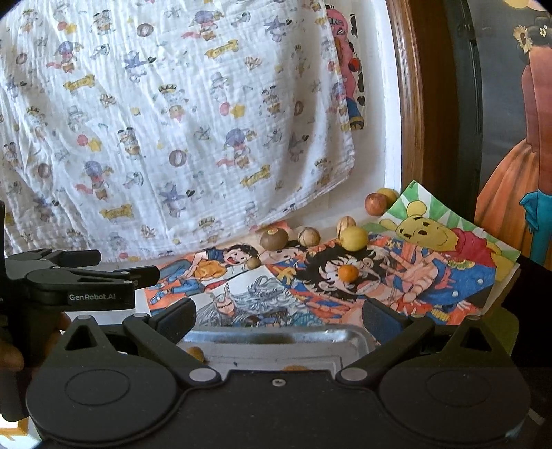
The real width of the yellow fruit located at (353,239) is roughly 62 millimeters.
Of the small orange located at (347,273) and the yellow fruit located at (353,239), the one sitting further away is the yellow fruit.
